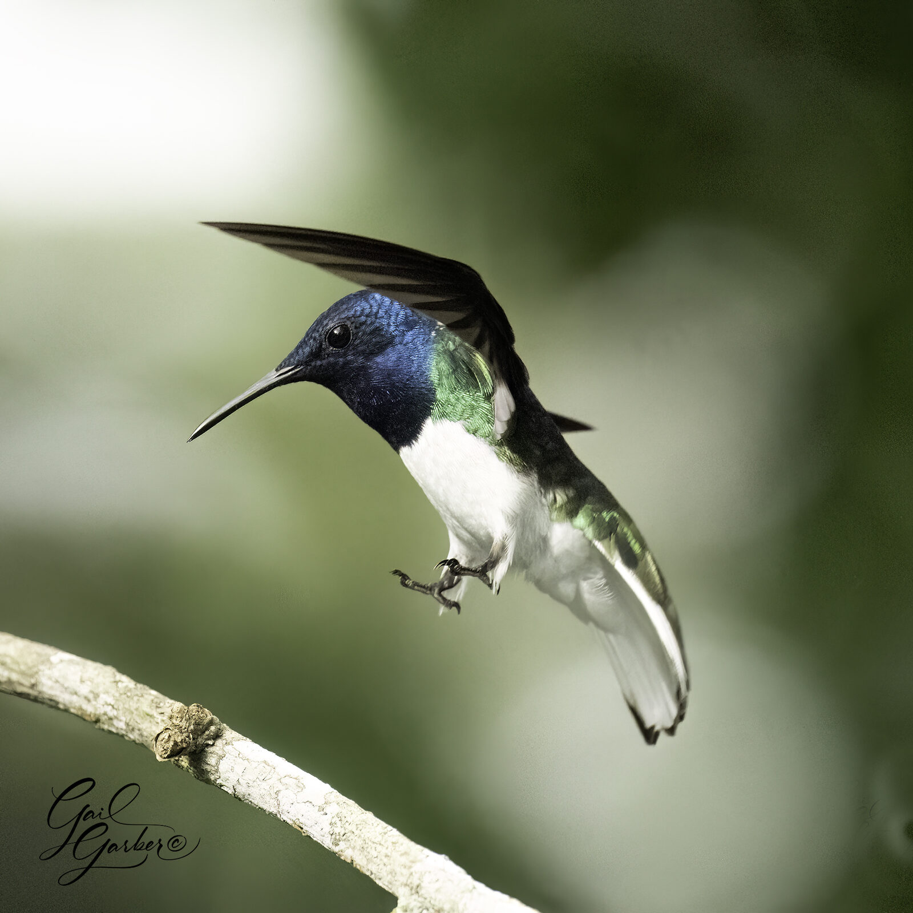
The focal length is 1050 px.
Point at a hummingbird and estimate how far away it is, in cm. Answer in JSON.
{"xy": [482, 448], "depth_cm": 18.2}
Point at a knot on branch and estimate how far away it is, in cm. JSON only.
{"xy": [186, 731], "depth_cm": 17.6}
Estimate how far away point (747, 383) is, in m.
0.224
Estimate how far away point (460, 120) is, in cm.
21.9
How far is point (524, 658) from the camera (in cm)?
20.7
